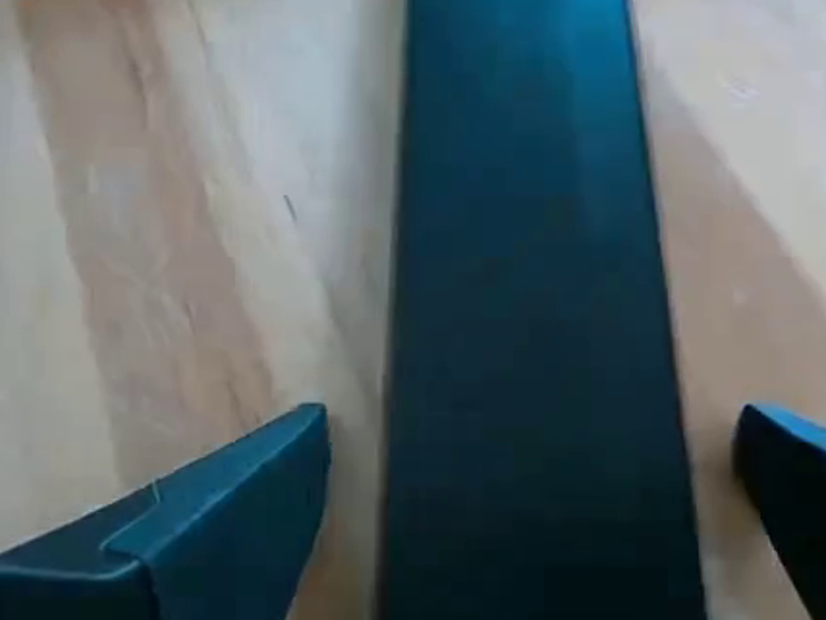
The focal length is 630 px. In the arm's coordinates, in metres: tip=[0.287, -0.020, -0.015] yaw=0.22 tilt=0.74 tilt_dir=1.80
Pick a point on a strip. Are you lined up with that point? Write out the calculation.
Strip: at (529, 327)
Going straight down, the gripper lands at: (545, 435)
Gap right in the picture: about -0.003 m
Gap up in the picture: about 0.019 m
Picture right, in the arm's axes = (cos(yaw), sin(yaw)) = (cos(0.22), sin(0.22)) = (0.976, 0.218)
Picture up, in the arm's axes = (-sin(yaw), cos(yaw)) = (-0.218, 0.976)
Move = gap right * picture right + gap up * picture up = -0.003 * (0.976, 0.218) + 0.019 * (-0.218, 0.976) = (-0.007, 0.018) m
New position = tip + move = (0.287, -0.020) + (-0.007, 0.018) = (0.280, -0.002) m
Length of the move = sqrt((-0.007)^2 + 0.018^2) = 0.019 m
Lined up (within 0.02 m)? 0.019 < 0.02, so yes
